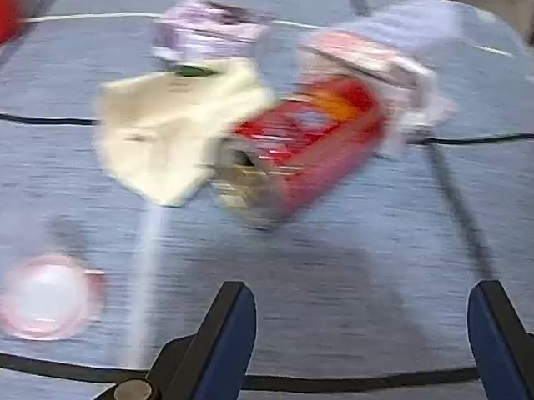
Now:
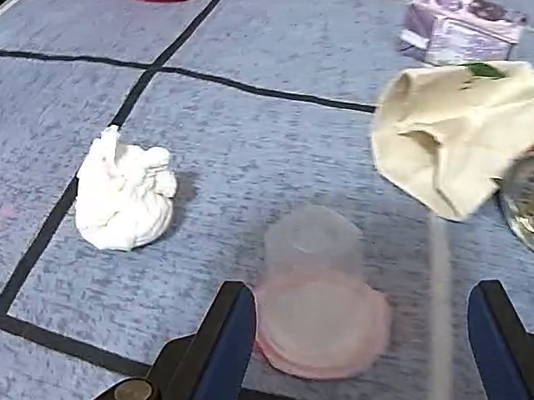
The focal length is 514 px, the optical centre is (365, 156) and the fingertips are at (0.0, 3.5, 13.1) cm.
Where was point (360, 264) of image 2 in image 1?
[86, 250]
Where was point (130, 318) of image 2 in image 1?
out of view
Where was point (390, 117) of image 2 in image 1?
[115, 126]
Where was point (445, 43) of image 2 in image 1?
[192, 53]
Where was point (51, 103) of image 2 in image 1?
out of view
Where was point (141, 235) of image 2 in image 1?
out of view
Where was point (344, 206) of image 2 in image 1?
[79, 205]
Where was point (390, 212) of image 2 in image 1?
[116, 205]
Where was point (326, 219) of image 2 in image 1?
[63, 218]
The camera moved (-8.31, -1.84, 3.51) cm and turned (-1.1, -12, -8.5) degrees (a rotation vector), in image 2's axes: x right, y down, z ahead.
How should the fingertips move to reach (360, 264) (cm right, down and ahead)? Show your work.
In image 1: (86, 250)
Lens distortion: too large to triangulate
Estimated depth ~ 18.9 cm
Right of the camera = (x - centre x) * depth / focal length = (360 - 365) * 18.9 / 514 = -0.2 cm
Down from the camera = (y - centre y) * depth / focal length = (264 - 156) * 18.9 / 514 = 4.0 cm
From the fingertips = (right, down, depth) - fingertips = (-0.2, 4.0, 18.9) - (0.0, 3.5, 13.1) = (-0.2, 0.5, 5.8) cm
If I closed now, would that point be between the fingertips? no
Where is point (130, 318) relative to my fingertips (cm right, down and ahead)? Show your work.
In image 1: out of view, so can't triangulate
Estimated depth ~ 15.5 cm
Right of the camera ~ -8.0 cm
Down from the camera ~ 5.5 cm
From the fingertips = (right, down, depth) - fingertips = (-8.0, 5.5, 15.5) - (0.0, 3.5, 13.1) = (-8.0, 2.0, 2.4) cm
If I closed now, would that point be between the fingertips? no
